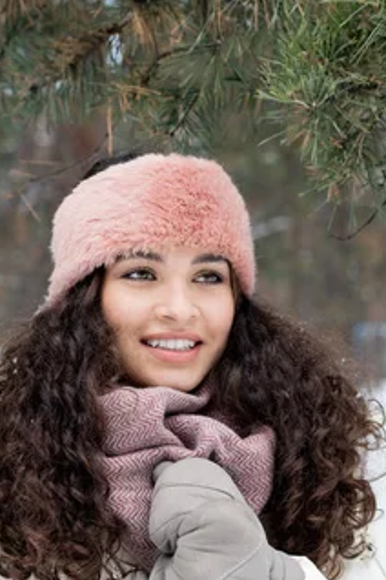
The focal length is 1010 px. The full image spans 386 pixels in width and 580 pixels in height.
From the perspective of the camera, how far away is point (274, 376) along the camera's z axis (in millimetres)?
1844

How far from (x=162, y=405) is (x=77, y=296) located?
11.8 inches

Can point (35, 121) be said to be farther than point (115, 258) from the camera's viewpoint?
Yes

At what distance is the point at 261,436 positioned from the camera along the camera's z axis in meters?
1.73

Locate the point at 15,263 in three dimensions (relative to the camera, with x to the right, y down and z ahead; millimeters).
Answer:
(-2040, -303, 11561)

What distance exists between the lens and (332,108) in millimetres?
1653

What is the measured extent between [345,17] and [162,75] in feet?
1.85

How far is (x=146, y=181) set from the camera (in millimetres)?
1757

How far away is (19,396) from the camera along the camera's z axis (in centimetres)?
173

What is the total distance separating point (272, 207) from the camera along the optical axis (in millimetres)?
10866

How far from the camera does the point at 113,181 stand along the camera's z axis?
1.79 metres

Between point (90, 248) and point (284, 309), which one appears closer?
point (90, 248)

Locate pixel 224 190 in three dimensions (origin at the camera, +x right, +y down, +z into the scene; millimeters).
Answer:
(58, -180, 1831)

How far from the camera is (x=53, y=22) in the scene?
2.34 meters

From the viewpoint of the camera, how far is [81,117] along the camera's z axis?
7.87ft

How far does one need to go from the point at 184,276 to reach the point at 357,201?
0.38 metres

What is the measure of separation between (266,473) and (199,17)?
35.6 inches

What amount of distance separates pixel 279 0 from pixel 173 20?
0.82 ft

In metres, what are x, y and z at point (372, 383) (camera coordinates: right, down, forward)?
(0.39, 0.20, 2.19)

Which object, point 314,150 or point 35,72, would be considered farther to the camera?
point 35,72

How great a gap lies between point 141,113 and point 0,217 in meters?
6.83
